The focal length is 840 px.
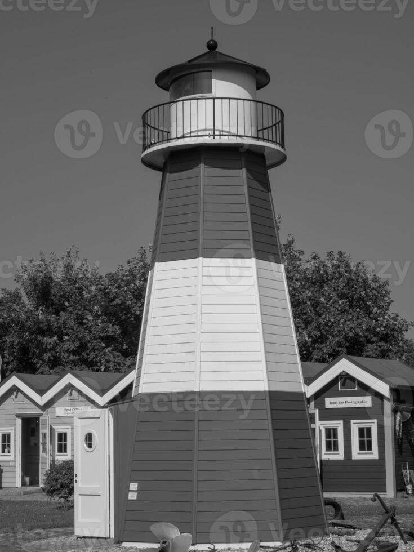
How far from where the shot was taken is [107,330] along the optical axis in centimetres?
4072

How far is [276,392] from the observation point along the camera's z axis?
15.6 metres

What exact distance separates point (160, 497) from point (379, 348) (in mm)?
25858

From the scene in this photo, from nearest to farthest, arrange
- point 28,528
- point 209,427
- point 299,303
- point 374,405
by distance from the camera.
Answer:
point 209,427 → point 28,528 → point 374,405 → point 299,303

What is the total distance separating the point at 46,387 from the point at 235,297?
15.8m

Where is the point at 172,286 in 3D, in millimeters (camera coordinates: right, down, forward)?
(-666, 213, 16250)

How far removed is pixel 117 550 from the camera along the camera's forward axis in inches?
582

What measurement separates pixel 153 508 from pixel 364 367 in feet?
36.9

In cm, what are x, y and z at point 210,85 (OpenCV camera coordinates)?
(7, -375, 1656)

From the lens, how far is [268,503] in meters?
14.9

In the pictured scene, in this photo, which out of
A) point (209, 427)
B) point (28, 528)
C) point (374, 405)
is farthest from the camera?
point (374, 405)

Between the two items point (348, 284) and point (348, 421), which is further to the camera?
point (348, 284)

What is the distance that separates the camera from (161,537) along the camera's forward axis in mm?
13305

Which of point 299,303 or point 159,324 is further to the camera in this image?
point 299,303

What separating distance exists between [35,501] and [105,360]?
15845 mm

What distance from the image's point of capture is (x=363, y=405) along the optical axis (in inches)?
978

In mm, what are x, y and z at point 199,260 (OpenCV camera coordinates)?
(-151, -297, 16062)

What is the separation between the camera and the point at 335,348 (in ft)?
129

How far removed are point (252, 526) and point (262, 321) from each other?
12.2ft

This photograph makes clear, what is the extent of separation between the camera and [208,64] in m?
16.6

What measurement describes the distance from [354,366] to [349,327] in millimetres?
14230

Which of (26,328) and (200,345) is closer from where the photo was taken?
(200,345)

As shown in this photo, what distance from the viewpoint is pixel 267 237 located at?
16.8 m
